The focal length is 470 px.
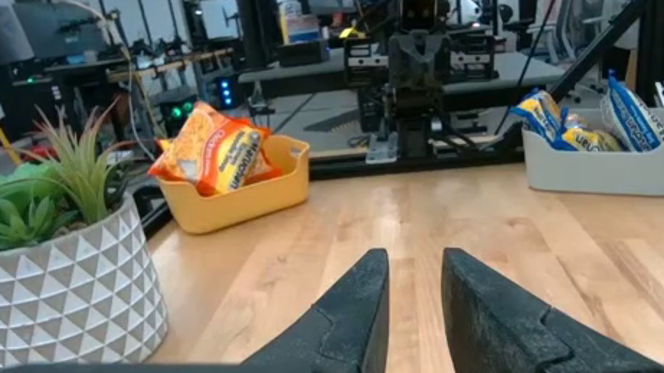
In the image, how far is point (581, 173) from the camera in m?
0.56

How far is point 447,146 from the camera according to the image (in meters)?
0.78

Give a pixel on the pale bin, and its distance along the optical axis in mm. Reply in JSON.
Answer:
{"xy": [599, 172], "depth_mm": 545}

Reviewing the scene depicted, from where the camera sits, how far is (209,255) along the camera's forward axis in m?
0.56

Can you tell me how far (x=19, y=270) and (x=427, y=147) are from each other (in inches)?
22.54

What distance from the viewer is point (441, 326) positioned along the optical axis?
370mm

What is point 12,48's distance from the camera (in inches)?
175.06

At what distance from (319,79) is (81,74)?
12.438ft

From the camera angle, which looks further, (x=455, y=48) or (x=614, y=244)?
(x=455, y=48)

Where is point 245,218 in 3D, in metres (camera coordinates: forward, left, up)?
(0.639, 0.114, -0.043)

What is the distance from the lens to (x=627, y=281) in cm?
38.2

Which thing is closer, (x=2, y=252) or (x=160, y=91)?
(x=2, y=252)

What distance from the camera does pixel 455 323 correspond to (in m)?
0.09

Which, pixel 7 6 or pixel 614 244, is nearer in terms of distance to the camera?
pixel 614 244

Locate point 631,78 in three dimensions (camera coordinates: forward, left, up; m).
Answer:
(0.681, -0.463, 0.168)

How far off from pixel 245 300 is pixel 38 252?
0.605 ft

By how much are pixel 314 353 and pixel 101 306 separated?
34.1 centimetres

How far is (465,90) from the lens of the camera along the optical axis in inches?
40.71
